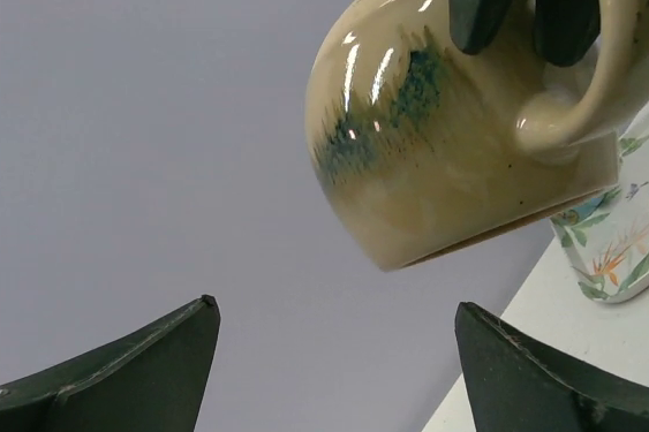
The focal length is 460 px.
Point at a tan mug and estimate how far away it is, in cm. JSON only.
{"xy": [445, 149], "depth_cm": 12.7}
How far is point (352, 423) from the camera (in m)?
0.647
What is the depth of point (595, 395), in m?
0.073
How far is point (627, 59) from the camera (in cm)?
9.2
